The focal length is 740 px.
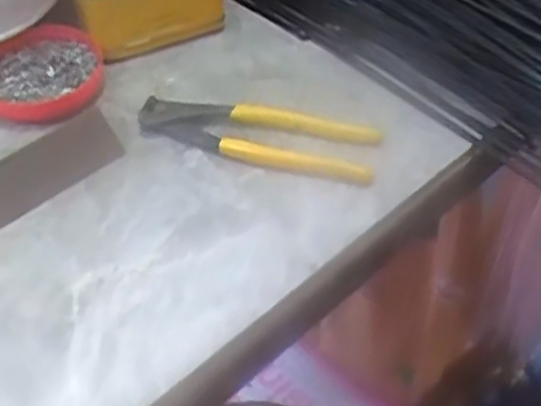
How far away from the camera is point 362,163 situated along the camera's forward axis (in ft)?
1.636

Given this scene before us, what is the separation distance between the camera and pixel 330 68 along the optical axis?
1.909 ft

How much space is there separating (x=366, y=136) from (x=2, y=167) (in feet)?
0.798

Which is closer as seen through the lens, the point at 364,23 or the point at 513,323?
the point at 364,23

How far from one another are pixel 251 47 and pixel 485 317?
0.686 m

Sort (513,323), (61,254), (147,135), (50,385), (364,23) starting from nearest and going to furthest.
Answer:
(50,385), (61,254), (147,135), (364,23), (513,323)

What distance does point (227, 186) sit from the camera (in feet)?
1.601

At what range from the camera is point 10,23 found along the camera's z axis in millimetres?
548

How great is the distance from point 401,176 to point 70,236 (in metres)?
0.221

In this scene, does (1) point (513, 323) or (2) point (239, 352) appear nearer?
(2) point (239, 352)

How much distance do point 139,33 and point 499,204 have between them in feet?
1.682

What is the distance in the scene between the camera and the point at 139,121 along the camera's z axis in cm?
52.6

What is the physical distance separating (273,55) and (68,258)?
23.8 centimetres

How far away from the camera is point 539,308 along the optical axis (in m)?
1.113

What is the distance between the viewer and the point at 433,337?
1159 millimetres

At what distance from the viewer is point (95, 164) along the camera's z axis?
1.643ft

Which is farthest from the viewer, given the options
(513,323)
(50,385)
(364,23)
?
(513,323)

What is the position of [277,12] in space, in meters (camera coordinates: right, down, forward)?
(0.006, -0.162, 0.619)

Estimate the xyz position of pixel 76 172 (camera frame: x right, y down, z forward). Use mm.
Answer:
(-131, -20, 497)

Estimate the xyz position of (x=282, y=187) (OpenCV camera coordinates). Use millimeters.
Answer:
(8, -10, 484)

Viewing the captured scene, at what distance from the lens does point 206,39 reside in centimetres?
58.8

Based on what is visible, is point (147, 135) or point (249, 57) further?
point (249, 57)

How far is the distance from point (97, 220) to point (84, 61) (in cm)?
14.9
